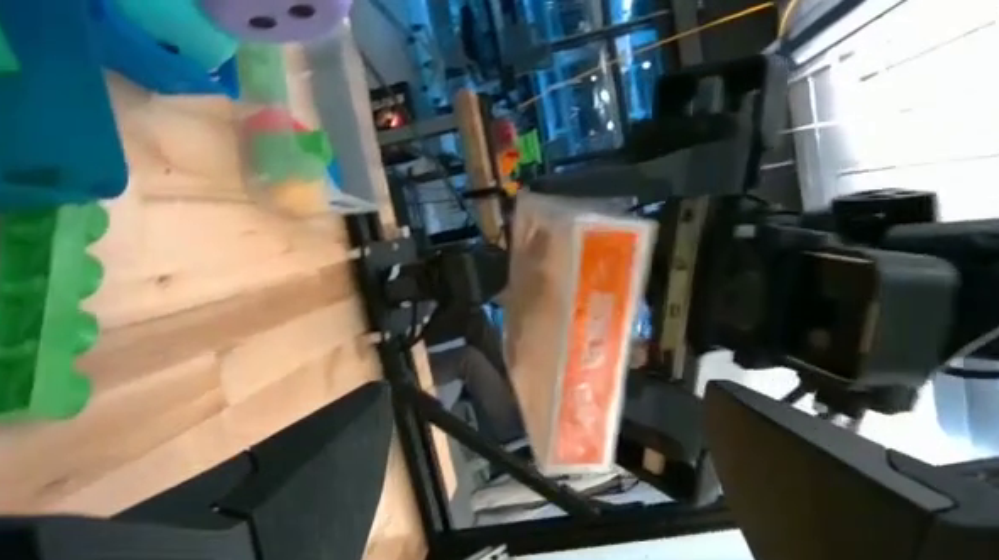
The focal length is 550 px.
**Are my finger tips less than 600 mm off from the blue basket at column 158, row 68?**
yes

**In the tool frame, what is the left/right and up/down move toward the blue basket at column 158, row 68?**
left 233 mm, up 82 mm

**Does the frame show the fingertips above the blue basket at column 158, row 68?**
no

